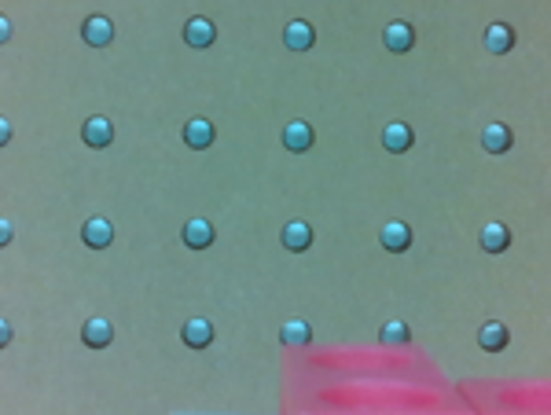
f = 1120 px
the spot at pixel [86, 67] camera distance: 11 in.
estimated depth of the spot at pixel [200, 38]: 11 in.
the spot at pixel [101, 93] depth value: 11 in.
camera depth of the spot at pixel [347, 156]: 11 in.
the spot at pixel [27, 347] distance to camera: 11 in.
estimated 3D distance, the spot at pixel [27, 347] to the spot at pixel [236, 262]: 2 in.
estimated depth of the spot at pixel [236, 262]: 11 in.
